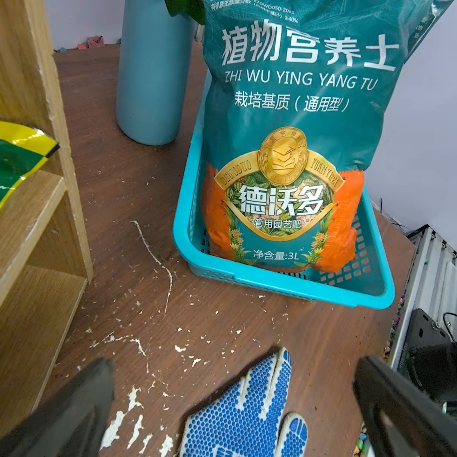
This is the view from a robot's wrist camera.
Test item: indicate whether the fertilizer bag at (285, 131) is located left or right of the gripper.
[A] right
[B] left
A
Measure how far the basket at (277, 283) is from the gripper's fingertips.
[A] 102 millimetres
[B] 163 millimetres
B
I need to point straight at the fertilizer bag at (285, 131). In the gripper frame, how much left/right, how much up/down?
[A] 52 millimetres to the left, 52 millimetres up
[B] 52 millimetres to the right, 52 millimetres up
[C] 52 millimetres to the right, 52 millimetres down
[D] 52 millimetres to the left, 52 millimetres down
B
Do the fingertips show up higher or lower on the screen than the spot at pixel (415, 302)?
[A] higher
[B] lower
B
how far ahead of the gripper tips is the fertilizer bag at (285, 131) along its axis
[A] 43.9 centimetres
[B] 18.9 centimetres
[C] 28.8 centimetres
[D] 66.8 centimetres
B
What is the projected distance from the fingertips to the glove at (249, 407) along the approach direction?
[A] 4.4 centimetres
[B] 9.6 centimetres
B
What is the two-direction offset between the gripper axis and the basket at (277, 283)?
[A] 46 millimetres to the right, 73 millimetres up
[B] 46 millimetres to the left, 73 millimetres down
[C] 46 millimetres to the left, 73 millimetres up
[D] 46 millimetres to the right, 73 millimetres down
D
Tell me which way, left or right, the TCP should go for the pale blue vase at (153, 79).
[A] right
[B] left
B
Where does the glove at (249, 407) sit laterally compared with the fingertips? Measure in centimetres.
2.0 centimetres to the right
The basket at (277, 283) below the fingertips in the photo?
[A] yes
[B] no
B
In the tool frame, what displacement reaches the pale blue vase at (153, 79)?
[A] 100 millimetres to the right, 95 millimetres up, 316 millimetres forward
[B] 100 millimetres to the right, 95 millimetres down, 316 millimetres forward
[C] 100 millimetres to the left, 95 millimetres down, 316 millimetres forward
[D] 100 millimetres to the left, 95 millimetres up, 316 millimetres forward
D
